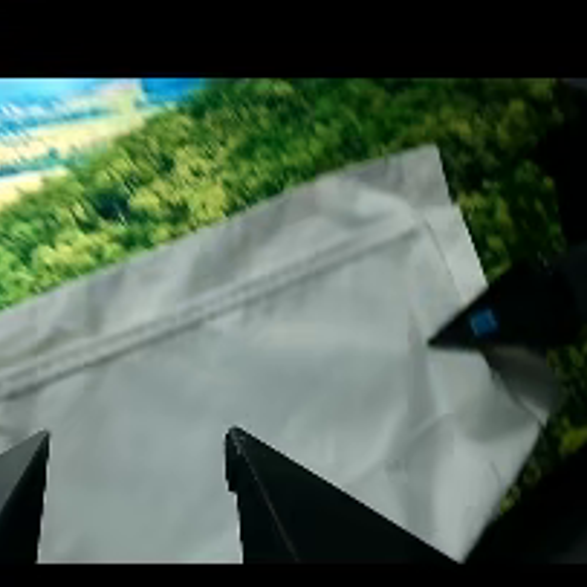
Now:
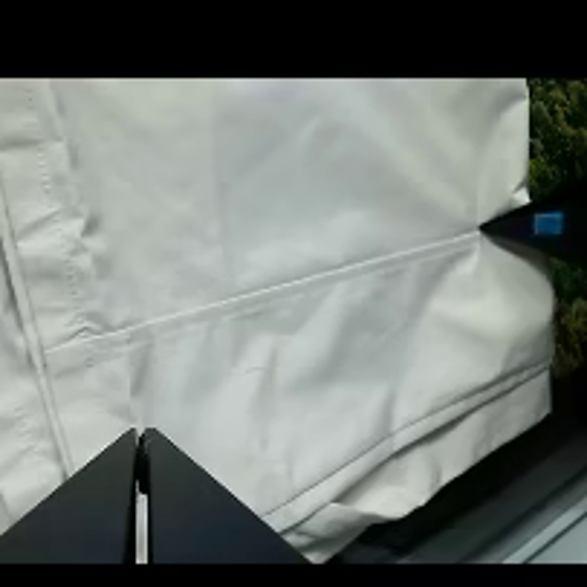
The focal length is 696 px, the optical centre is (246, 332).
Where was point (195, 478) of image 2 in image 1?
on the gripper
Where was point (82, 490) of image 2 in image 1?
on the gripper
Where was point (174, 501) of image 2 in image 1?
on the gripper
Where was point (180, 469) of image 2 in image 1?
on the gripper
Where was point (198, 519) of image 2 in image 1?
on the gripper
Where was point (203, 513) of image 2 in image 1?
on the gripper
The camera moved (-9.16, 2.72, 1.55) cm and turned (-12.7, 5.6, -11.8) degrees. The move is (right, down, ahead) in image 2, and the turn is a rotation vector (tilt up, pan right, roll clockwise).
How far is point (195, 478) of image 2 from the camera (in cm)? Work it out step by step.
In image 1: it moves with the camera, so can't triangulate
Depth by eye ≈ 13.2 cm
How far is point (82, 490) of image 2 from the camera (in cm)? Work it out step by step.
In image 1: it moves with the camera, so can't triangulate
Depth by eye ≈ 12.5 cm
